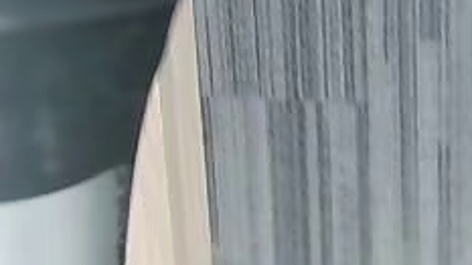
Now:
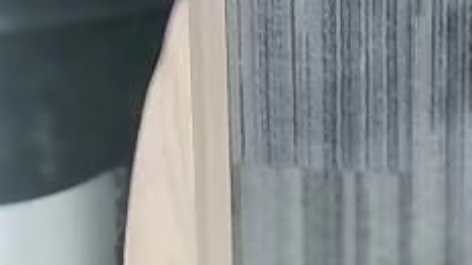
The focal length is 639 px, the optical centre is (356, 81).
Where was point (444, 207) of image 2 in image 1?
[399, 135]
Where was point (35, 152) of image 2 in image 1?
on the gripper
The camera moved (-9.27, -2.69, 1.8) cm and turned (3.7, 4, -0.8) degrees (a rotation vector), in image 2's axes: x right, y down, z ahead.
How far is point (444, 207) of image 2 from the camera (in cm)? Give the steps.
Same point in image 1: (399, 135)
Lens distortion: small
Corrected for the turn = (399, 135) rotated by (-3.7, -4, 0.8) degrees = (353, 177)
Shift in x = 353 - 444 = -91 px
Pixels from centre = 353 - 356 = -3 px
Depth = (focal length * move right - pixels from centre * move ahead) / shift = (639 * (-9.27) - (-3) * 1.8) / (-91) = (-5923.53 - (-5.4)) / (-91) = -5918.13 / (-91) = 65.0 cm
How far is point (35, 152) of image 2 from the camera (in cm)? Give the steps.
Same point in image 1: it moves with the camera, so can't triangulate
Depth: about 6.0 cm
